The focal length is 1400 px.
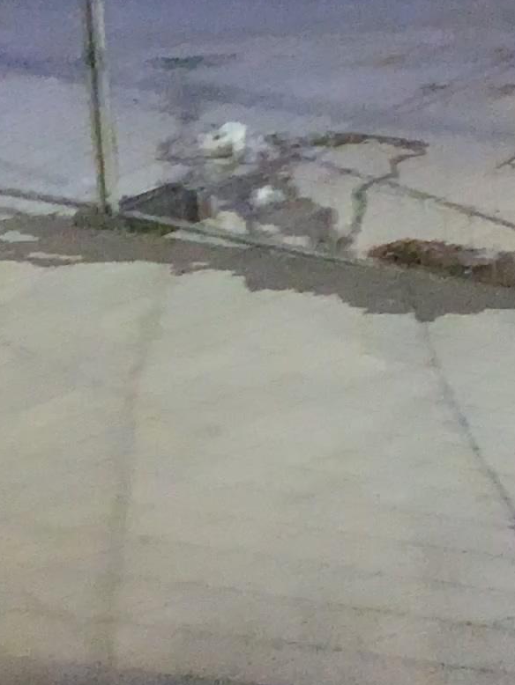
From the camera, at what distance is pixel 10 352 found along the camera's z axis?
4615 mm

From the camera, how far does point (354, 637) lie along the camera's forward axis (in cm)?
278

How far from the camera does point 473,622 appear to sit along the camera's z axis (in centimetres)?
280

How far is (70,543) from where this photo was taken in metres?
3.27

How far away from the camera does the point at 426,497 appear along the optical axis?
3363mm

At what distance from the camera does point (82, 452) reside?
3.79 meters

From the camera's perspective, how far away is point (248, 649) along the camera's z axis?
2.76 metres
